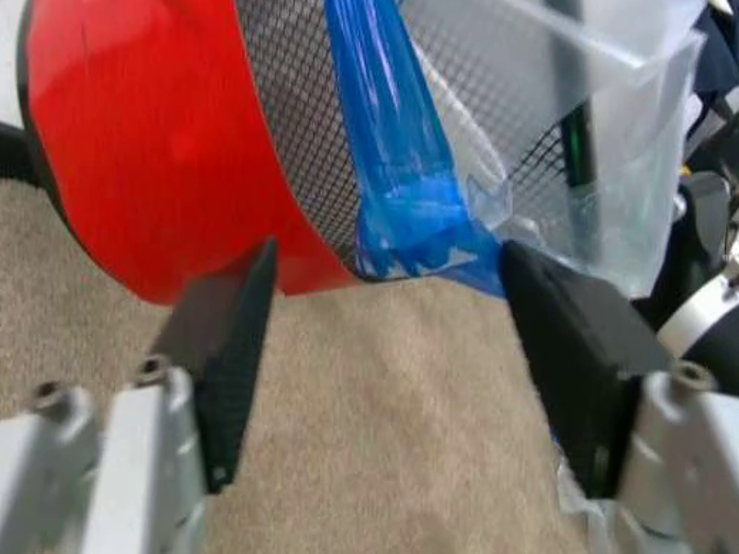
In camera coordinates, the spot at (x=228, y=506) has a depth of 45.3 centimeters.
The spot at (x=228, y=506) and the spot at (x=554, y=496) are 63.8 centimeters apart.
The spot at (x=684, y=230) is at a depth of 21.8 centimeters.
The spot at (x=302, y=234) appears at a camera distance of 18.1 centimeters.
